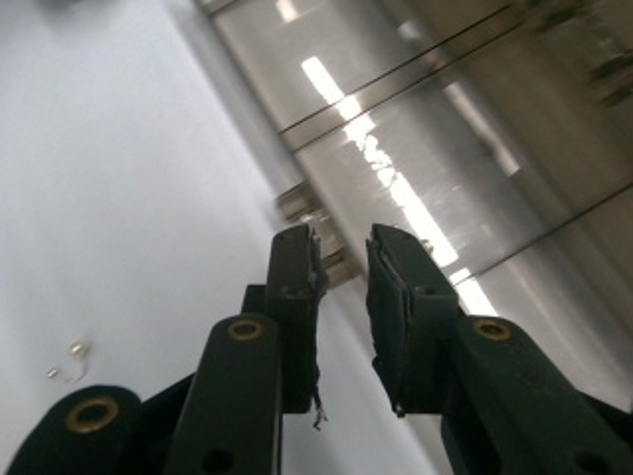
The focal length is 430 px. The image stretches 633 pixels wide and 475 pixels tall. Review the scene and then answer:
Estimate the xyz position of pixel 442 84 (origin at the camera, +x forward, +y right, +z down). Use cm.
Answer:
(16.4, 4.8, -5.8)

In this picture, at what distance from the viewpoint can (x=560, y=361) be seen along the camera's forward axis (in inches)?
5.47

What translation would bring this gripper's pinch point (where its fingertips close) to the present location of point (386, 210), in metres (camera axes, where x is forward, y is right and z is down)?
(0.041, 0.019, -0.016)

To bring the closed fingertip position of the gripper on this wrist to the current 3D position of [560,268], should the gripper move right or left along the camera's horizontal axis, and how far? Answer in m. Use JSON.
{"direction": "right", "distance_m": 0.076}

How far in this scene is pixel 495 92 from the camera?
0.532ft

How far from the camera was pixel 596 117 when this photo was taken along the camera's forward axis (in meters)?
0.158

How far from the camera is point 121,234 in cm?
15.6

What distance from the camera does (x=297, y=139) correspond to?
160 millimetres

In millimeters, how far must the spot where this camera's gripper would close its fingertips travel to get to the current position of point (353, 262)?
15

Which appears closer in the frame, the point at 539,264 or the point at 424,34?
the point at 539,264

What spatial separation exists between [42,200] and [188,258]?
0.063 meters

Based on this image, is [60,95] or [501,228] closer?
[501,228]

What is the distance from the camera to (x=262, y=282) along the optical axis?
0.489 feet

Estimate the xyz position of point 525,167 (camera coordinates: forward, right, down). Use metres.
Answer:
(0.155, 0.074, -0.025)

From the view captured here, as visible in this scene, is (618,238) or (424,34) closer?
(618,238)

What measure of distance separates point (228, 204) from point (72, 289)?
0.209 ft

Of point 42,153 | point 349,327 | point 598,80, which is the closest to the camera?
point 598,80

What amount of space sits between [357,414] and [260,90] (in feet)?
0.405

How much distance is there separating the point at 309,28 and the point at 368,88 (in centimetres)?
3.6

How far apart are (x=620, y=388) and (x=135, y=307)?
161mm

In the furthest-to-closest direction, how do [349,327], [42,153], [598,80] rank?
[42,153] → [349,327] → [598,80]

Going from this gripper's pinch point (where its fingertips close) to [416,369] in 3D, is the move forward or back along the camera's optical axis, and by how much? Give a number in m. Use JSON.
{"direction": "back", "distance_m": 0.040}

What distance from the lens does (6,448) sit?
14.0cm

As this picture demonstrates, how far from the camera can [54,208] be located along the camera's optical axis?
159 mm

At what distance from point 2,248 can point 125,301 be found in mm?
54

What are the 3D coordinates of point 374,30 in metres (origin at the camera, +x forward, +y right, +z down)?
(0.172, 0.023, -0.083)

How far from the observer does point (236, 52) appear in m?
0.172
